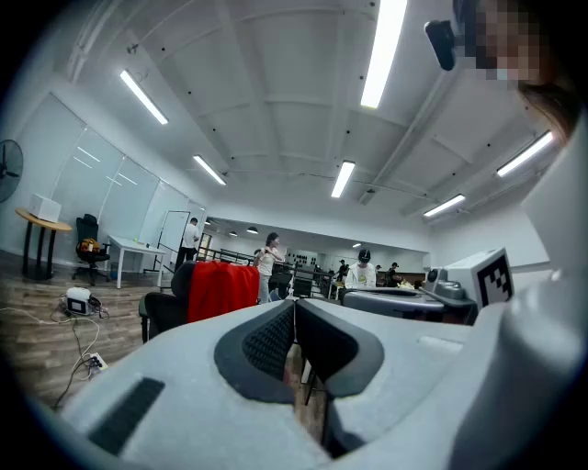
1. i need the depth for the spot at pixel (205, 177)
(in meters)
4.12 metres
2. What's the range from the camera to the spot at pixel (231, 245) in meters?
6.08 metres
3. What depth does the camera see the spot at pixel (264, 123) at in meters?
2.47 metres
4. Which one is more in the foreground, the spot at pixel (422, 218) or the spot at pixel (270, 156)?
the spot at pixel (270, 156)
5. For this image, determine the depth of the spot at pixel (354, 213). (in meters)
4.36 metres
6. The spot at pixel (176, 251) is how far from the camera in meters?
2.44 metres
